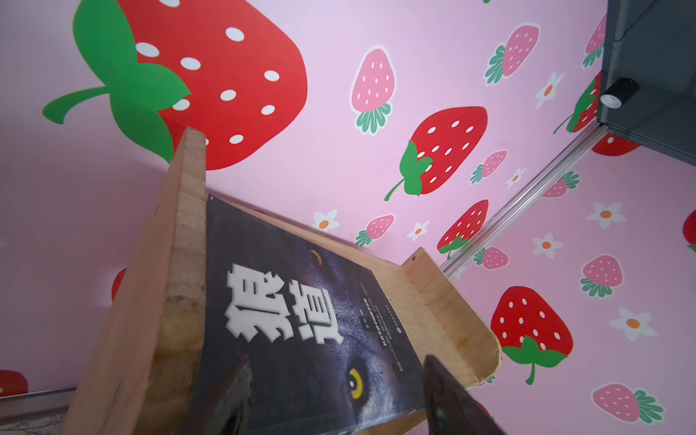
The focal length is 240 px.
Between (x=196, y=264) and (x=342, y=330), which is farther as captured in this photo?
(x=342, y=330)

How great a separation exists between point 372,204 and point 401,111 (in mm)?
160

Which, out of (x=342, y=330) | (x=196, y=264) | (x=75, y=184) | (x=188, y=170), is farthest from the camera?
(x=75, y=184)

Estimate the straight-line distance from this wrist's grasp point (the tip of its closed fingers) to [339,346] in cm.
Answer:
9.1

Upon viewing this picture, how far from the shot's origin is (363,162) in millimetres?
385

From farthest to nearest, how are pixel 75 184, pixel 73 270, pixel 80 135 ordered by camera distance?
pixel 73 270 > pixel 75 184 > pixel 80 135

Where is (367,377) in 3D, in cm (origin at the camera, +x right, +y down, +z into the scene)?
(2.2, 10.2, 17.8)

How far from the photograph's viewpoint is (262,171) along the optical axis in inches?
12.62

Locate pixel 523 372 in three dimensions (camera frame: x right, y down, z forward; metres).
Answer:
(0.483, 0.349, 0.631)

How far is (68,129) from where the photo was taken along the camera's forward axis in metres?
0.212

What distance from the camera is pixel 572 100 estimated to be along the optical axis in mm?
525

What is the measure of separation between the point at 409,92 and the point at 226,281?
331 mm

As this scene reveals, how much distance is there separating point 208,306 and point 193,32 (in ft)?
0.724

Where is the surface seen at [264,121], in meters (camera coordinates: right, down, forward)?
(-0.085, -0.116, 0.282)

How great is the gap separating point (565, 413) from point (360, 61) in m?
0.822

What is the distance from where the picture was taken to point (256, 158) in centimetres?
30.6

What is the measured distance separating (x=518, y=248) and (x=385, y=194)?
506mm

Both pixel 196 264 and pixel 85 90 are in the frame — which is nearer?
pixel 196 264

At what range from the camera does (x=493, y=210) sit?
0.706 metres

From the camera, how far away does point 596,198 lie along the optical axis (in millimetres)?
609

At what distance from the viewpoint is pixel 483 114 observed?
1.424ft

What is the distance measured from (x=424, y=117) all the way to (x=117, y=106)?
37.5 centimetres

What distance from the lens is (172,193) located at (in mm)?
144

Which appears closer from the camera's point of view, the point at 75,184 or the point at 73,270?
the point at 75,184

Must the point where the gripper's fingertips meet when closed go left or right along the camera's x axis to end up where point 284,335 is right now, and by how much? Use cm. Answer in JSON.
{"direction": "left", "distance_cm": 3.2}

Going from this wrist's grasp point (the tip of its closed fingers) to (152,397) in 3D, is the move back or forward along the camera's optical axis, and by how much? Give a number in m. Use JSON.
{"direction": "back", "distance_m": 0.019}

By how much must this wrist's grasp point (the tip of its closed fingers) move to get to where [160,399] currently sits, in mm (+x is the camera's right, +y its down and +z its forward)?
(-55, -1, -18)
